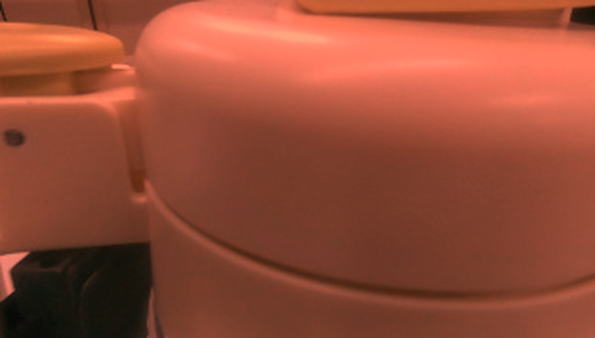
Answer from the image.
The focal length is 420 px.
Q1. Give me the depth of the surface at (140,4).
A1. Its depth is about 1268 millimetres.

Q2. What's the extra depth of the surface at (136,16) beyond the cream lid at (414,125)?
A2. Something like 1246 millimetres.

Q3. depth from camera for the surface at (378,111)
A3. 34 millimetres.

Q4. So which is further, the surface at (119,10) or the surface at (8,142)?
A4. The surface at (119,10), by depth.

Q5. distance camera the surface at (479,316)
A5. I'd say 40 millimetres.

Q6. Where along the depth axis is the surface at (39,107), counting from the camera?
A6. Depth: 52 millimetres.

